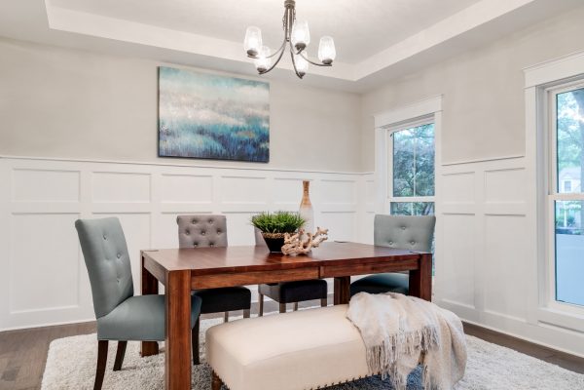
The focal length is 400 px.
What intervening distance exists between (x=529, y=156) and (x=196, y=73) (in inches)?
126

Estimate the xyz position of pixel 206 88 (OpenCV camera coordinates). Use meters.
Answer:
(-0.90, -1.13, 4.23)

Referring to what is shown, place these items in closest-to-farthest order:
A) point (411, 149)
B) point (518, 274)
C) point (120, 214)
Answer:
point (518, 274) → point (120, 214) → point (411, 149)

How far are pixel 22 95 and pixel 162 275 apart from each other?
260cm

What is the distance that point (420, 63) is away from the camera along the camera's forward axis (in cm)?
410

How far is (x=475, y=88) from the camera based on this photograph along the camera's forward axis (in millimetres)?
3676

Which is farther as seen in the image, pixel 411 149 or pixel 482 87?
pixel 411 149

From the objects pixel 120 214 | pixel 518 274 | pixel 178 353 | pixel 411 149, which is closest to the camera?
pixel 178 353

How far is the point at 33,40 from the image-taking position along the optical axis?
3.54 m

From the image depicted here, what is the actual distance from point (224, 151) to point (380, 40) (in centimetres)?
196

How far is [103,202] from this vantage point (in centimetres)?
381

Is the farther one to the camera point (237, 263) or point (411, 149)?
point (411, 149)

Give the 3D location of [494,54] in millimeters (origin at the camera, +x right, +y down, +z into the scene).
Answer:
(1776, -1231, 3502)

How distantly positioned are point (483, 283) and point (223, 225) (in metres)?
2.34

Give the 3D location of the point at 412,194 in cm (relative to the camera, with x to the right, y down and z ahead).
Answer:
(137, -1, 457)

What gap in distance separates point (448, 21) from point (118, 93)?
10.3ft

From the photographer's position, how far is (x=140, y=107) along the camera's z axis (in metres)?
3.98

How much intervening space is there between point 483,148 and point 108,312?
325 centimetres

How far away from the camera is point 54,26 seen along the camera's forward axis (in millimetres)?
3326

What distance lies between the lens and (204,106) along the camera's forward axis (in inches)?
166

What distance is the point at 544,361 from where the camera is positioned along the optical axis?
271 centimetres

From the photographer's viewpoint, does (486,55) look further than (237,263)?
Yes

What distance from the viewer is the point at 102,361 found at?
2125mm
